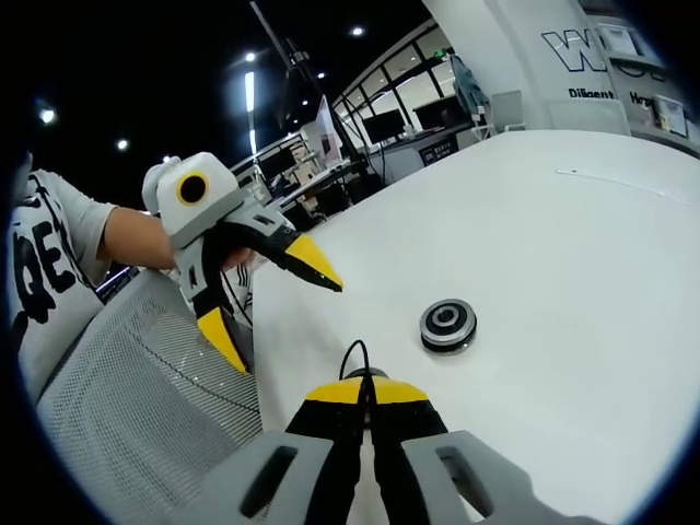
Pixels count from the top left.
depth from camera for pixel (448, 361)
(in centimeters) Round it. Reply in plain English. Pixel (448, 361) sits 15 cm from the camera.
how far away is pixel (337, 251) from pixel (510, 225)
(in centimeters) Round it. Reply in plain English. Going straight from pixel (510, 225) to pixel (337, 251) covers 28 cm.
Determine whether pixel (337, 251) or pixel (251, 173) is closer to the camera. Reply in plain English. Between pixel (337, 251) and pixel (251, 173), the one more in the foreground is pixel (337, 251).
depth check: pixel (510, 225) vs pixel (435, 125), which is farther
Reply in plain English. When pixel (510, 225) and pixel (435, 125) are compared by camera distance, the farther is pixel (435, 125).
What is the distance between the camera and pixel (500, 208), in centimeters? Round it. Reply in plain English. Pixel (500, 208) appears at a camera distance of 28 cm.
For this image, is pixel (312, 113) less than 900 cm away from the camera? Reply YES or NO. YES
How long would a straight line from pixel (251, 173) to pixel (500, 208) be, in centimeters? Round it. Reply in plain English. In the real scene, pixel (251, 173) and pixel (500, 208) are separated by 526 cm, point to point.
